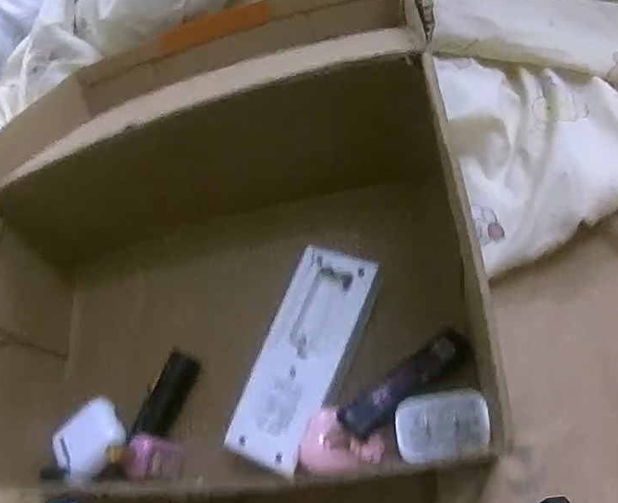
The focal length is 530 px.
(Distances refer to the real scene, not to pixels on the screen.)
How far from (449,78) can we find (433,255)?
143mm

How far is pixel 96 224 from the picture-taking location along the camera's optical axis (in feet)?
1.138

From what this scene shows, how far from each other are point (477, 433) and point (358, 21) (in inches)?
12.81

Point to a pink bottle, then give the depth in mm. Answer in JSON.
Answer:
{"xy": [151, 458], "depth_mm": 260}

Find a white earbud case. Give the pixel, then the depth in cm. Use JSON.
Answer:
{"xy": [89, 436], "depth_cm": 29.2}

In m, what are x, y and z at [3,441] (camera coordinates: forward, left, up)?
(0.269, 0.190, -0.108)

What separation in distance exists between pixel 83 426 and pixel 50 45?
355 millimetres

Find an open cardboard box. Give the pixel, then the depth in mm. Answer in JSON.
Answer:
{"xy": [224, 147], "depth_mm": 293}

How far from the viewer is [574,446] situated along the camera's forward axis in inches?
8.61

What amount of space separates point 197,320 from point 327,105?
0.156 m

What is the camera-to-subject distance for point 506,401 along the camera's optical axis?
161 millimetres

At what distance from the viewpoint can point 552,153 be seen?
29.3 cm

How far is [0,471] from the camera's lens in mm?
257

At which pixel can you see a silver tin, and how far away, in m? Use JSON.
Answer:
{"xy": [441, 424], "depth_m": 0.219}

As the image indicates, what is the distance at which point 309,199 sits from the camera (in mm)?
343

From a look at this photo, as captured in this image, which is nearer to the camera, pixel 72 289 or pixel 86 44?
pixel 72 289

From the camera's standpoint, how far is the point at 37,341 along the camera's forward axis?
322mm

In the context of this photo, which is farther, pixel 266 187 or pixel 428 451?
pixel 266 187

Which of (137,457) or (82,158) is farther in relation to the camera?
(82,158)

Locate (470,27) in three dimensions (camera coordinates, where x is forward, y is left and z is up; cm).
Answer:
(36.2, -11.9, 17.5)

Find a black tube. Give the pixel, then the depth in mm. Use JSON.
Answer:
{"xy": [168, 394], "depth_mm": 295}

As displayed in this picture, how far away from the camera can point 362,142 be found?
0.296 m
